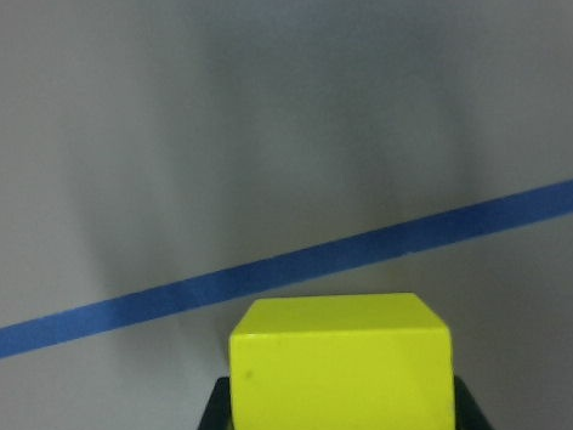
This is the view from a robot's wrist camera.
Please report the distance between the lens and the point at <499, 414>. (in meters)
0.172
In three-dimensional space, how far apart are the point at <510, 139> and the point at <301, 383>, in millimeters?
100
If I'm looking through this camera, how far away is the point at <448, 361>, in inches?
4.8
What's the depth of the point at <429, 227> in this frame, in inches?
6.8
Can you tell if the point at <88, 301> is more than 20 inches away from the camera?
No.
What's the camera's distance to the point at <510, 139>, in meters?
0.171
